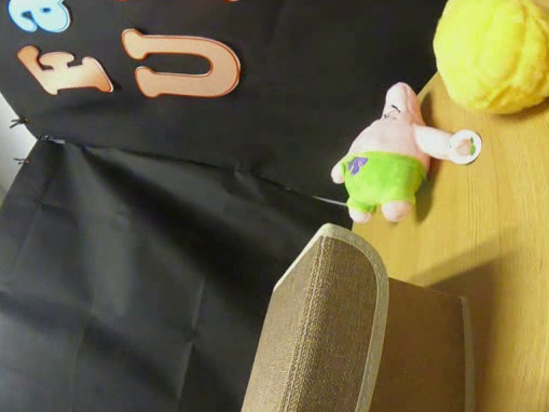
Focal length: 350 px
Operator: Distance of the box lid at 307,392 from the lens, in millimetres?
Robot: 146 mm
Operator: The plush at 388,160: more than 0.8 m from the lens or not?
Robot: no
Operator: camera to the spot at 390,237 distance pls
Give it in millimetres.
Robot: 569 mm
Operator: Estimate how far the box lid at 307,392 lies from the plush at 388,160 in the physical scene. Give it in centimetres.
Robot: 37.8 cm
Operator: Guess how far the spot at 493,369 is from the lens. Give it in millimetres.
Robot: 217 mm
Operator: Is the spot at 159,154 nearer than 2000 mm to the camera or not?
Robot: yes
